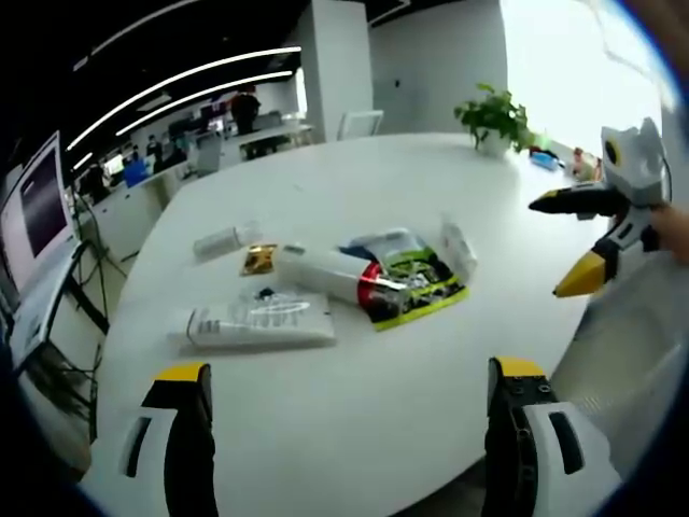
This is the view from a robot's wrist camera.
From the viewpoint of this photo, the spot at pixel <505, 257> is 283 mm away.
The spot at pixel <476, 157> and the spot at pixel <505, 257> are 686 mm apart.
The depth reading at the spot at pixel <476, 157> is 760 mm.
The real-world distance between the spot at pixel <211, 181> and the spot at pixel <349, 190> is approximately 633 mm.
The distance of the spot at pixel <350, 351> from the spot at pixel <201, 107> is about 5375 mm.
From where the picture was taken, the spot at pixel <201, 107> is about 3218 mm away.
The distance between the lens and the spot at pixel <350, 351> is 200 mm.
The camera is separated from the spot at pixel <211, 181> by 762 mm.
